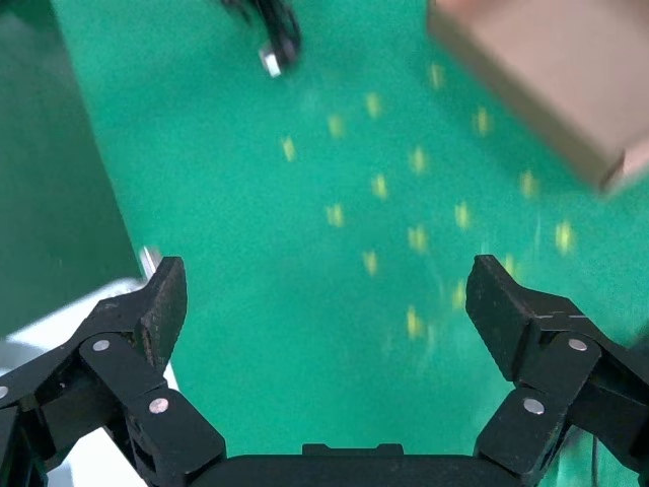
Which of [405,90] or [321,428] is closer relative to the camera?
[321,428]

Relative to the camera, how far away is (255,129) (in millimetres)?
449

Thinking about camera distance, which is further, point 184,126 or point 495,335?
point 184,126

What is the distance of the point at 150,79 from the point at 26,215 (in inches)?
8.30

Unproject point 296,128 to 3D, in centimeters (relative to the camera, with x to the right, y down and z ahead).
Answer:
(-2.9, -11.5, 44.5)

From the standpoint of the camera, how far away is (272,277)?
389 mm

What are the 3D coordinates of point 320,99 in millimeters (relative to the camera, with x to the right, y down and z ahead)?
(-4, -147, 455)

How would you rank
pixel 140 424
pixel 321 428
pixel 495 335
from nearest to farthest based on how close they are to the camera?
pixel 140 424 < pixel 495 335 < pixel 321 428

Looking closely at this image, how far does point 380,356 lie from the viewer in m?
0.357

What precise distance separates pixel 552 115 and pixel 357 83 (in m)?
0.184

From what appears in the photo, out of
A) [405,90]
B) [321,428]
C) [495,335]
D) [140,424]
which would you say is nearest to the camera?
[140,424]

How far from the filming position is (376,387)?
0.348m

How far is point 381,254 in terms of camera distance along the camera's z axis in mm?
388

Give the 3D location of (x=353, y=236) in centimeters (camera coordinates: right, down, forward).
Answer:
(2.5, -0.6, 39.6)

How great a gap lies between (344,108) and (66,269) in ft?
1.105

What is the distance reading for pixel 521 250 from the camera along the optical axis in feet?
1.233

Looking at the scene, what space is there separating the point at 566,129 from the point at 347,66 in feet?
0.717

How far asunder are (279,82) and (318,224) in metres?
0.171

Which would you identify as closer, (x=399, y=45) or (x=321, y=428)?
(x=321, y=428)

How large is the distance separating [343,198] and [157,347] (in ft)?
1.027

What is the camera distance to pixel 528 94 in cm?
39.4

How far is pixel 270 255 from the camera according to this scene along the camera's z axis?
0.397 meters

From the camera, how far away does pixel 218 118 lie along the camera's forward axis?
1.504 ft
